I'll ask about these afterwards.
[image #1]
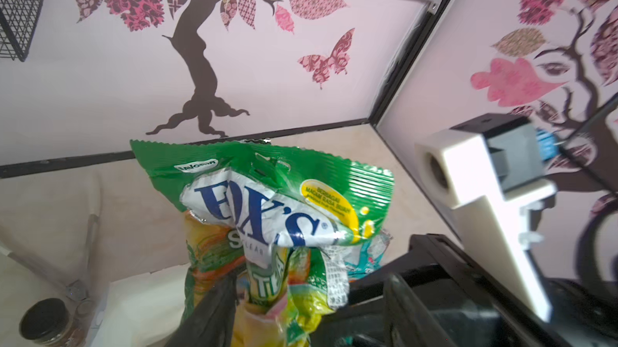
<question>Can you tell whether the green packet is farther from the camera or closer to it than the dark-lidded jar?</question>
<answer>closer</answer>
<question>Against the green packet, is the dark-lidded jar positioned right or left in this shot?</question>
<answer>left</answer>
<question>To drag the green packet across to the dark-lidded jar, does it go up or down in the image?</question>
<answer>down</answer>
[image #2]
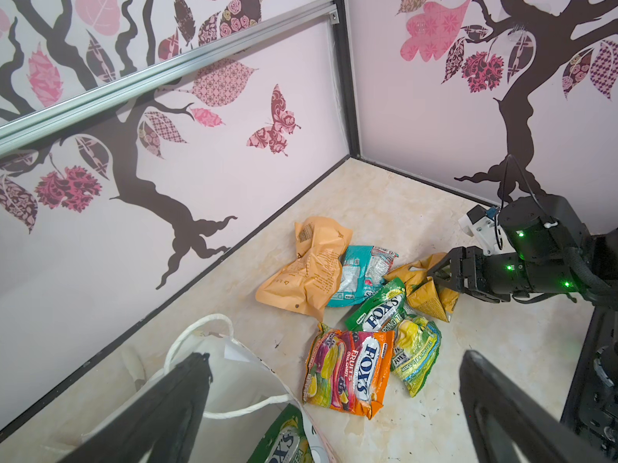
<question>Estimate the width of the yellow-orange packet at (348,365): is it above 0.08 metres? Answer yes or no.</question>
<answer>yes</answer>
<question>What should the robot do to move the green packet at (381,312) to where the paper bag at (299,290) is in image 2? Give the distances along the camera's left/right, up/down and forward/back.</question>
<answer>left by 0.16 metres, up by 0.02 metres, forward by 0.05 metres</answer>
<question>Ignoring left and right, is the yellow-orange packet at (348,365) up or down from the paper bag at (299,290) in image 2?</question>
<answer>down</answer>
